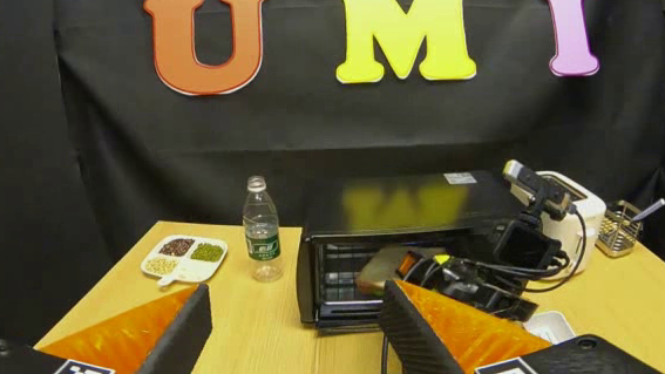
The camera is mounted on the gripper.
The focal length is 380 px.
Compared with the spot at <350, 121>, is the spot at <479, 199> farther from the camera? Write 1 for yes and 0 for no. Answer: 0
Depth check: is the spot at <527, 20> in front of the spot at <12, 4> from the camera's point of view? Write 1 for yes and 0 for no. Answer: 0
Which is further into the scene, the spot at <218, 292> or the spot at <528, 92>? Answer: The spot at <528, 92>
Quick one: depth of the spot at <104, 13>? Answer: 26.1 inches
